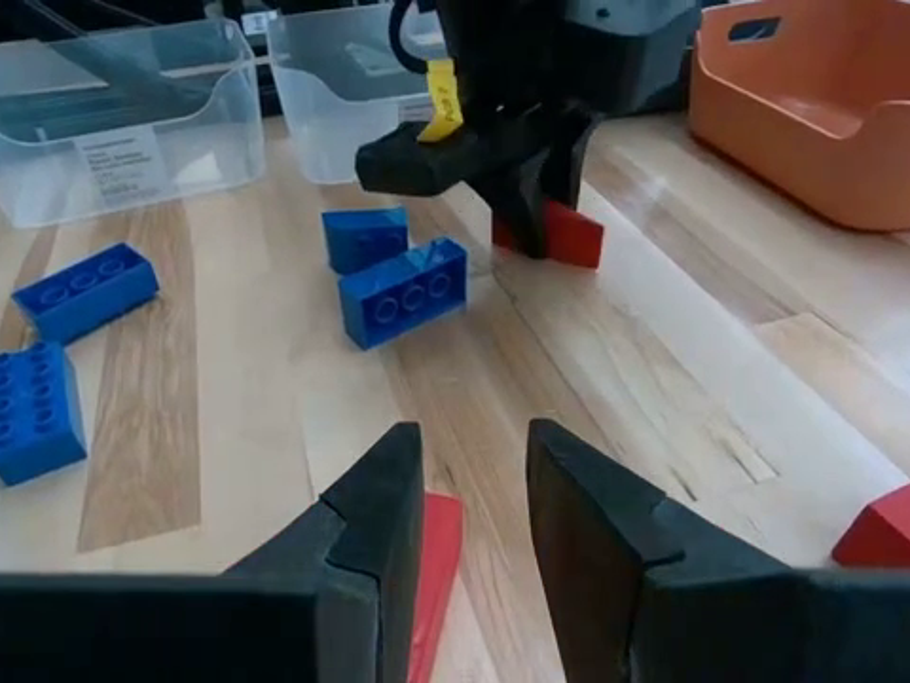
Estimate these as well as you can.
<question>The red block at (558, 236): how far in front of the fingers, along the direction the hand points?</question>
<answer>24.8cm.</answer>
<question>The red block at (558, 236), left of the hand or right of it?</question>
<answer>Right.</answer>
